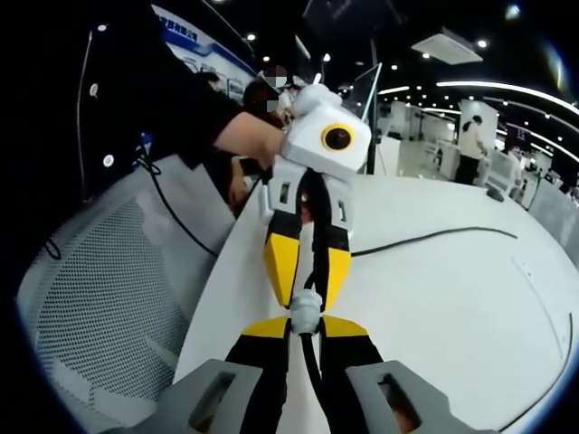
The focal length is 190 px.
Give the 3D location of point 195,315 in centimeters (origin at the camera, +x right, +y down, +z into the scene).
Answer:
(-11.7, 10.6, 18.2)

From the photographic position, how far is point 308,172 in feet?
0.604

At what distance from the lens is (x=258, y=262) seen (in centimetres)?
26.2

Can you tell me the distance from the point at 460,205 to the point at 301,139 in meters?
0.534

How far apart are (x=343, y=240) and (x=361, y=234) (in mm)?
172

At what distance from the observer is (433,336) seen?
5.49 inches

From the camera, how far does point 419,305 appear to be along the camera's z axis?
180 millimetres

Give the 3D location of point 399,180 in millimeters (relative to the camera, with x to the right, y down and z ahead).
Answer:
(339, -144, 558)

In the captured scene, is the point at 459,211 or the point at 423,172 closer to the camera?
the point at 459,211

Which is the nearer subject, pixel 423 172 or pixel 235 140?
pixel 235 140

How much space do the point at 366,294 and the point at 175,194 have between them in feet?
0.993

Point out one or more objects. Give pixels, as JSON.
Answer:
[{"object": "mesh chair", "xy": [100, 281]}]

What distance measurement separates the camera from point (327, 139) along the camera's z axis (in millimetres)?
152

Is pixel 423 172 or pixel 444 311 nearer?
pixel 444 311

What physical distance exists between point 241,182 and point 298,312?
0.953 meters

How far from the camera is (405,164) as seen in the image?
3551 mm

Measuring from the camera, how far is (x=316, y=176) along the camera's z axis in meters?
0.187

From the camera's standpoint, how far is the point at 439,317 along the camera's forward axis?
6.20 inches
